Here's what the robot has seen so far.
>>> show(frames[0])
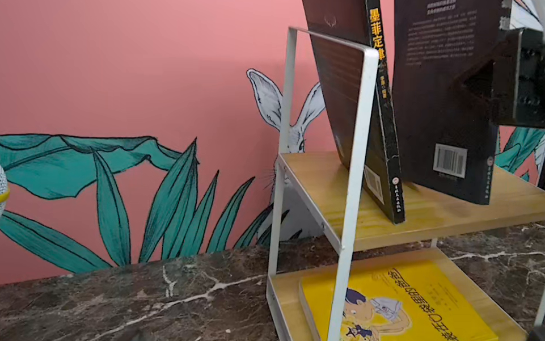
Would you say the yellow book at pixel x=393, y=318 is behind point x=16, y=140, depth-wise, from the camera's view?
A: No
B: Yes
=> A
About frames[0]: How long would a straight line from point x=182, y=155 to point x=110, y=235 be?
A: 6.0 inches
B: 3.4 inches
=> A
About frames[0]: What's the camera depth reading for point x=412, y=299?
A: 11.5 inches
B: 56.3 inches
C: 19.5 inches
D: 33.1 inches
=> C
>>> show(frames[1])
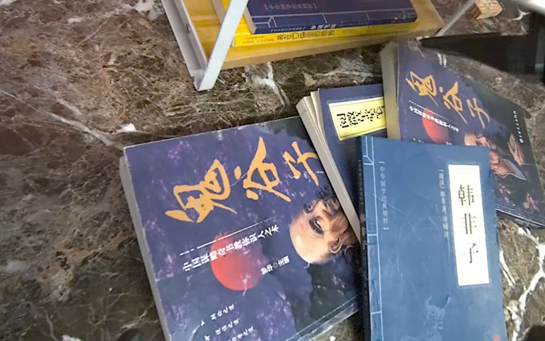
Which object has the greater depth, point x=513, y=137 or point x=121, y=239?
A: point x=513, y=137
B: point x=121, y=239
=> A
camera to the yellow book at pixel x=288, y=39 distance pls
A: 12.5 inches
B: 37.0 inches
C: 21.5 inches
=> A
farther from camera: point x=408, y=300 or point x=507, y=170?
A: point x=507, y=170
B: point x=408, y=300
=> A
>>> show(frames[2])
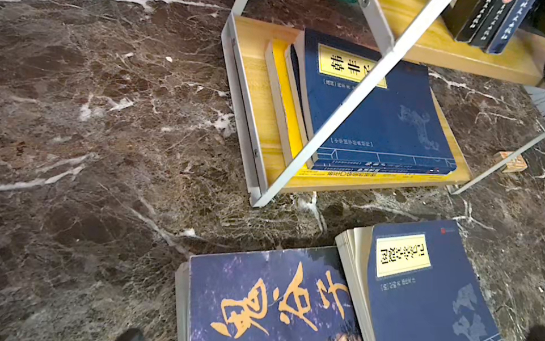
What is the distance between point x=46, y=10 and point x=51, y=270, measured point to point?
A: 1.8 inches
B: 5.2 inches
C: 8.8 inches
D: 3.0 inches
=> C
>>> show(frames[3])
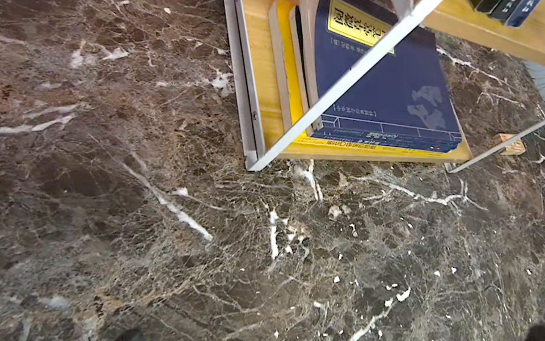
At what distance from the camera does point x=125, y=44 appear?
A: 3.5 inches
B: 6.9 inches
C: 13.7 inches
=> C
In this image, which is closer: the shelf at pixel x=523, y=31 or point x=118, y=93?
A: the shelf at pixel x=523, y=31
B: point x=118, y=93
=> A
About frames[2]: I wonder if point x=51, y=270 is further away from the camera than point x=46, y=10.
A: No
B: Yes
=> A
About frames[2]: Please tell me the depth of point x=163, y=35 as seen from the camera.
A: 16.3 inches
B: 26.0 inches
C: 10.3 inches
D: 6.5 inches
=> A
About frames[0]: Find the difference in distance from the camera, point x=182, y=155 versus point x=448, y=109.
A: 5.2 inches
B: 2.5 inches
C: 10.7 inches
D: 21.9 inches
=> C
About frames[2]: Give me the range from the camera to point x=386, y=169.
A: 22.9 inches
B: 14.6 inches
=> B
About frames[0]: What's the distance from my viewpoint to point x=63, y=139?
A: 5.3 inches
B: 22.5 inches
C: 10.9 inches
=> B
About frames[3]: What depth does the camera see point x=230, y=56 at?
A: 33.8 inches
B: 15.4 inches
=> B
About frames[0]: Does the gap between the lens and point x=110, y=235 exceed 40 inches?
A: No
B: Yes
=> A
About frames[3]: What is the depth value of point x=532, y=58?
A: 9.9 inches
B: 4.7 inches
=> A
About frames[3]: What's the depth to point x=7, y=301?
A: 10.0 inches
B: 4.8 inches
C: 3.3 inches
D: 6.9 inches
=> A
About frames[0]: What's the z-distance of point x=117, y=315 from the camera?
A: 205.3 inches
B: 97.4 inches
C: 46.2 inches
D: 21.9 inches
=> D
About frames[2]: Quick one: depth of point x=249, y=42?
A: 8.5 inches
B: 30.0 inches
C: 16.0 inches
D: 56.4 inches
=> C
